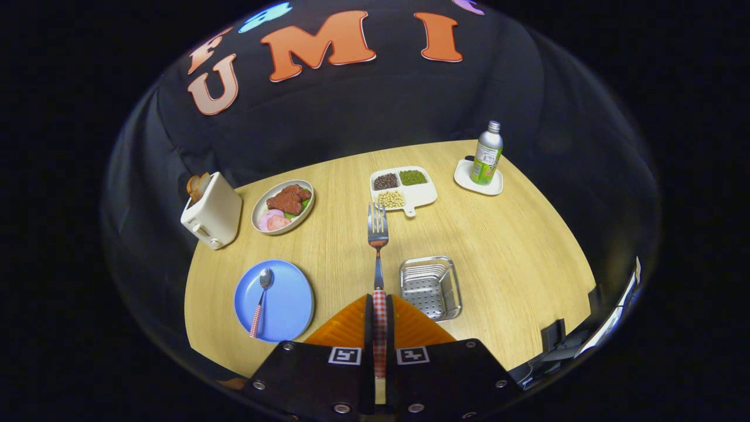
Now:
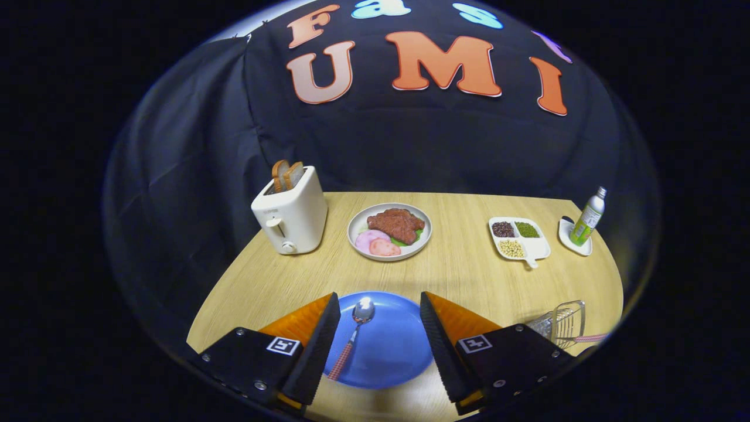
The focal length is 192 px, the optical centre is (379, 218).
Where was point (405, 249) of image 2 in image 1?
[293, 220]
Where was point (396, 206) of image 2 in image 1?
[290, 183]
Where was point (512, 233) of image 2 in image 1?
[394, 184]
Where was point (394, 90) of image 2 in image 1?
[273, 83]
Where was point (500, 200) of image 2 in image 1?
[393, 153]
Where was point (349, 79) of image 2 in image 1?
[235, 85]
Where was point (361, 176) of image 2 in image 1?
[269, 163]
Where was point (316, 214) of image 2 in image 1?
[228, 210]
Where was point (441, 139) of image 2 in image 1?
[323, 112]
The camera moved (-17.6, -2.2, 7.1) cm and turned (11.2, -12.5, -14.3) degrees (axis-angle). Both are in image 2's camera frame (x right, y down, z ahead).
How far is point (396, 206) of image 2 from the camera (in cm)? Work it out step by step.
Same point in image 1: (290, 183)
Lens distortion: too large to triangulate
Depth ≈ 53.0 cm
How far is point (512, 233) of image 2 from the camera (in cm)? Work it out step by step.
Same point in image 1: (394, 184)
Lens distortion: too large to triangulate
Depth ≈ 39.3 cm
